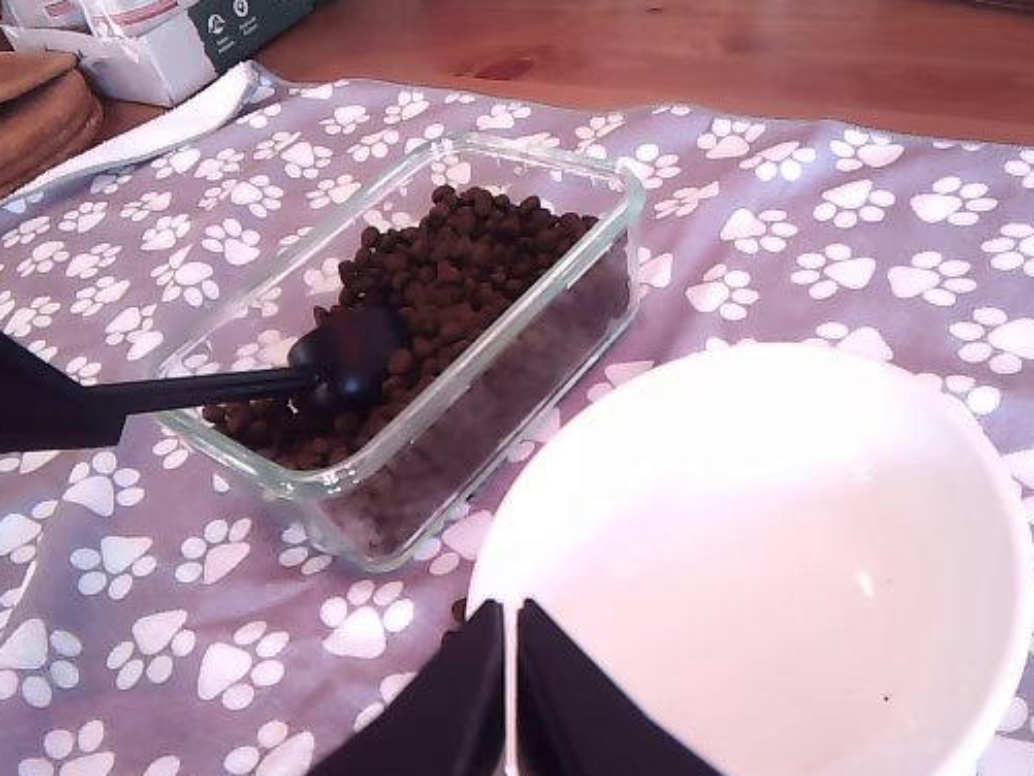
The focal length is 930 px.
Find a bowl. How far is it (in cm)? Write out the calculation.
Pixel: (777, 535)
Edges: (578, 415), (1009, 702)
Apparent size = √((1009 − 578)² + (702 − 415)²) = 518 px
True size ≈ 12.5 cm
Distance = focal length × true size ÷ apparent size = 930 × 12.5 ÷ 518 = 22.4 cm
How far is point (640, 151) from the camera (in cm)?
47.8
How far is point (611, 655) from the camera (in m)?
0.243
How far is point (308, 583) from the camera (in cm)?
33.5
